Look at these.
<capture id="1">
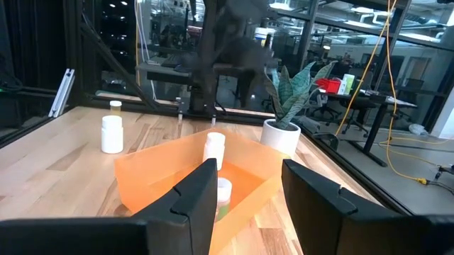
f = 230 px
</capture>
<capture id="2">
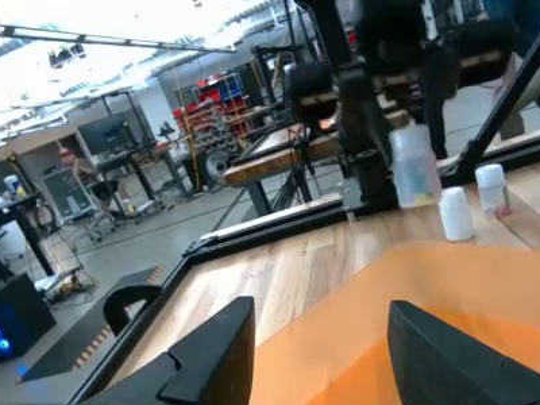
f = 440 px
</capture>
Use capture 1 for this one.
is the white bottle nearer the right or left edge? left
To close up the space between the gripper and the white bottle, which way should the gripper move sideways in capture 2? right
